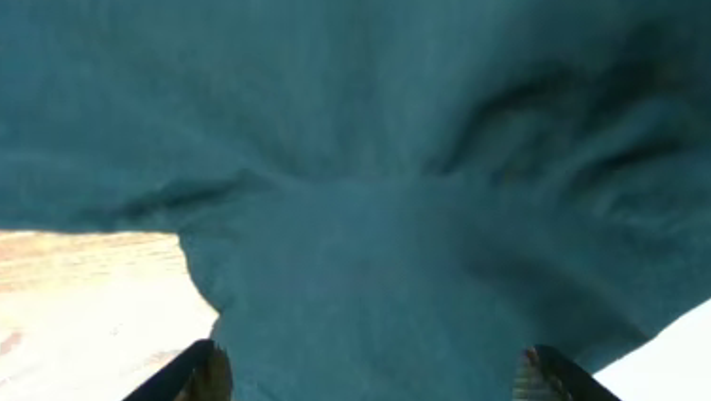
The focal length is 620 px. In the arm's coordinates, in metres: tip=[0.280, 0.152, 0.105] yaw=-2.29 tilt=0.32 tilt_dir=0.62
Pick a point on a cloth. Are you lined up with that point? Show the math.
Cloth: pixel (396, 307)
Where the gripper would land: (481, 141)
Gap right in the image ~ -0.027 m
Gap up in the image ~ -0.068 m
Image right, in the arm's axes = (cos(yaw), sin(yaw)) = (cos(-2.29), sin(-2.29)) = (-0.659, -0.752)
Image up, in the arm's axes = (-sin(yaw), cos(yaw)) = (0.752, -0.659)
Move = gap right * image right + gap up * image up = -0.027 * (-0.659, -0.752) + (-0.068) * (0.752, -0.659) = (-0.033, 0.065) m
Goal = tip + move = (0.280, 0.152) + (-0.033, 0.065) = (0.247, 0.217) m
Distance to move = sqrt((-0.033)**2 + 0.065**2) = 0.073 m
Lined up (within 0.02 m)? 0.073 >= 0.02, so no
